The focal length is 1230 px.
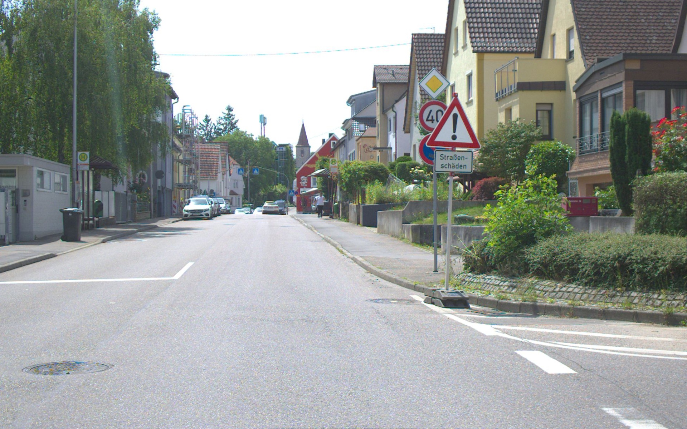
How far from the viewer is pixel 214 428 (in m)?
7.86

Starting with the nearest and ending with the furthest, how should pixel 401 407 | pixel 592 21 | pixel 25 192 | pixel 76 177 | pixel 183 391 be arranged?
pixel 401 407
pixel 183 391
pixel 25 192
pixel 592 21
pixel 76 177

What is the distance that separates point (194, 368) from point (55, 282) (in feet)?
37.6

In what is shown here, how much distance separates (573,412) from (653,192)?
46.6 ft

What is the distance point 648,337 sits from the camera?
13.1 metres

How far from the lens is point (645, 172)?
22903 mm

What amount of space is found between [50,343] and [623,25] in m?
34.0

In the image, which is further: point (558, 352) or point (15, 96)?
point (15, 96)

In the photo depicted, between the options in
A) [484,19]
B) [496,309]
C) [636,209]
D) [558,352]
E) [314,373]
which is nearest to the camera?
[314,373]

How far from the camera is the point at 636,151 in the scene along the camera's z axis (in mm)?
23247

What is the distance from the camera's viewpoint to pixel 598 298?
16.2 metres

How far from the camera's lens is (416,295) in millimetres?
18605

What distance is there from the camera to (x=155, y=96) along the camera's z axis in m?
52.2

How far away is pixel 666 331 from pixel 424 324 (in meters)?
2.77

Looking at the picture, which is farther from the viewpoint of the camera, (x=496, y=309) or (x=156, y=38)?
(x=156, y=38)

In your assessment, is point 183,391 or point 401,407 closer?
point 401,407

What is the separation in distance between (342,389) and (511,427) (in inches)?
73.9

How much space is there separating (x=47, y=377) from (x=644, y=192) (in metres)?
14.9

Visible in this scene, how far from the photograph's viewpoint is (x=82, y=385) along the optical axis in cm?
964

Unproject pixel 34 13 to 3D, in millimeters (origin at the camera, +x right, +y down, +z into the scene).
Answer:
(-12034, -7672, 48031)

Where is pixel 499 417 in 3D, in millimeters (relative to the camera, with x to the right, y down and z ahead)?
(1069, 1392, 8286)

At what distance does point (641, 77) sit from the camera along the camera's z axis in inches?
1257

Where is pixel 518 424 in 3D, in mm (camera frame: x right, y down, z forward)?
(1167, 1405, 8074)
